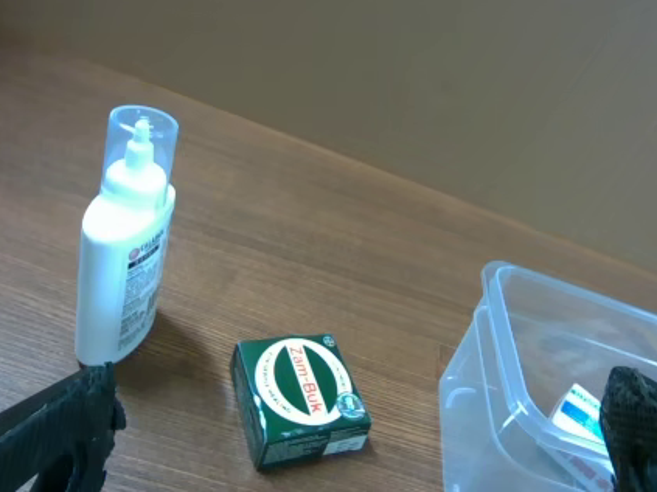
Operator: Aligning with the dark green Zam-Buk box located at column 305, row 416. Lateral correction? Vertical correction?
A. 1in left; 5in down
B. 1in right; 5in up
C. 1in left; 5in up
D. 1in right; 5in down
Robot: A
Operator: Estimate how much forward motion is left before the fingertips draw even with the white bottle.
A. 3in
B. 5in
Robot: B
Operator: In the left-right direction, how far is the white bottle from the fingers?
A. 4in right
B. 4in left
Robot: B
